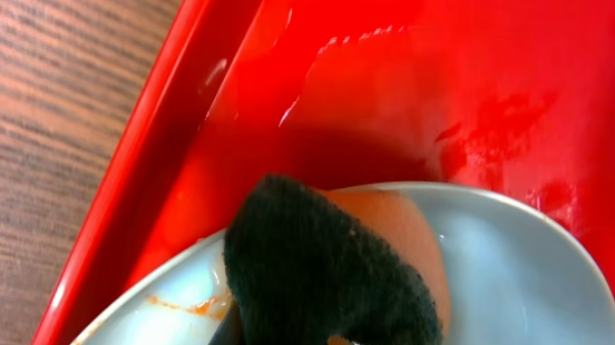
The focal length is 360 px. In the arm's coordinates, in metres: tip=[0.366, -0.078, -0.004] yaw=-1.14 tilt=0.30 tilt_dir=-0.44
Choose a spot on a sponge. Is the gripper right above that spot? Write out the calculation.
Sponge: pixel (322, 282)
Spot straight below the gripper: (262, 303)
Offset right in the image: about 0.006 m
Offset up in the image: about 0.023 m
Image right, in the arm's axes = (cos(yaw), sin(yaw)) = (cos(-1.14), sin(-1.14)) = (0.418, -0.909)
Image up, in the arm's axes = (-sin(yaw), cos(yaw)) = (0.909, 0.418)
Move = offset right * image right + offset up * image up = 0.006 * (0.418, -0.909) + 0.023 * (0.909, 0.418) = (0.023, 0.004) m
Goal = tip + move = (0.366, -0.078) + (0.023, 0.004) = (0.389, -0.074) m
Length of the move = sqrt(0.023^2 + 0.004^2) = 0.023 m
Lined up (within 0.02 m)? 0.023 >= 0.02, so no
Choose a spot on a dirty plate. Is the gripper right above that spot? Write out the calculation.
Dirty plate: pixel (535, 333)
Spot straight below the gripper: (262, 303)
Offset right in the image: about 0.092 m
Offset up in the image: about -0.020 m
Image right, in the arm's axes = (cos(yaw), sin(yaw)) = (cos(-1.14), sin(-1.14)) = (0.418, -0.909)
Image up, in the arm's axes = (-sin(yaw), cos(yaw)) = (0.909, 0.418)
Move = offset right * image right + offset up * image up = 0.092 * (0.418, -0.909) + (-0.020) * (0.909, 0.418) = (0.020, -0.092) m
Goal = tip + move = (0.366, -0.078) + (0.020, -0.092) = (0.386, -0.170) m
Length of the move = sqrt(0.020^2 + (-0.092)^2) = 0.094 m
Lined up (within 0.02 m)? 0.094 >= 0.02, so no
